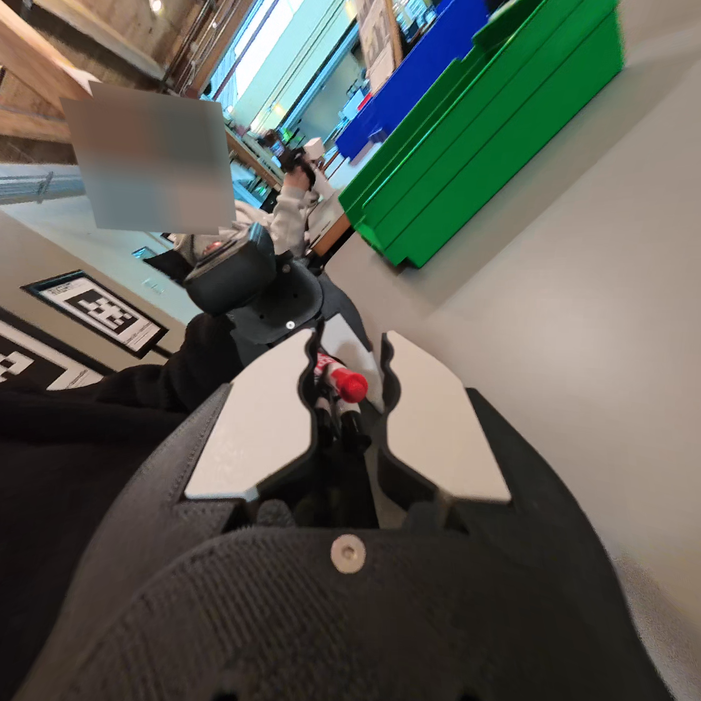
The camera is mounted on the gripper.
Distance of pixel (114, 480) from the lens?
1) 171 mm
2) 301 mm
3) 97 mm
4) 55 mm
Answer:
2) 301 mm
How far from the camera would you say pixel (636, 278) is?
1) 165 mm
2) 324 mm
Answer:
1) 165 mm
Camera distance of pixel (670, 638)?
1) 184 mm
2) 93 mm
3) 131 mm
4) 259 mm
Answer:
2) 93 mm
Pixel (255, 454) is how far from the camera?
1) 72 mm
2) 104 mm
3) 149 mm
4) 50 mm
Answer:
1) 72 mm
What is the Euclidean distance between pixel (255, 454) and pixel (573, 252)?
1) 132 mm
2) 243 mm
Answer:
2) 243 mm
What is the distance between the camera and pixel (330, 381)?
1) 189 mm
2) 392 mm
Answer:
1) 189 mm
Is pixel (573, 252) nearer to the point the photo was taken from than pixel (562, 405)?
1) No
2) Yes
Answer:
1) No
